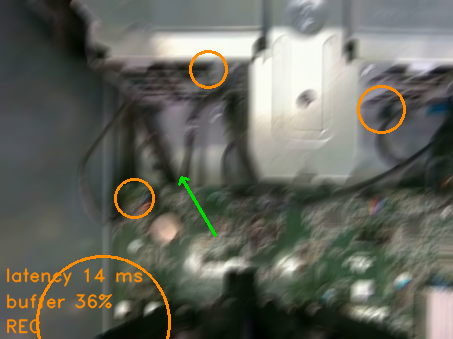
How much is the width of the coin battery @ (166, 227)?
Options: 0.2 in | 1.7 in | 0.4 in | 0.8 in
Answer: 0.8 in
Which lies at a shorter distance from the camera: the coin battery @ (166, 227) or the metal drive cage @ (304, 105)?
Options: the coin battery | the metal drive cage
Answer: the metal drive cage
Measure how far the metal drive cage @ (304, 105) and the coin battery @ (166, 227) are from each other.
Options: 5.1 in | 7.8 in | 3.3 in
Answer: 5.1 in
